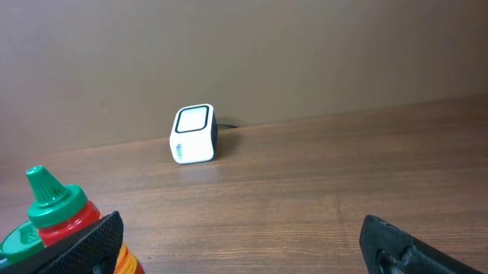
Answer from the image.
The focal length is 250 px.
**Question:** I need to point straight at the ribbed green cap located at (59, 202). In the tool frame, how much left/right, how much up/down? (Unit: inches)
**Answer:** 5.5 inches to the left, then 2.1 inches down

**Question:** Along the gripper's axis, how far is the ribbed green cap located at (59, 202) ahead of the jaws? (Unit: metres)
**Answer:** 0.077 metres

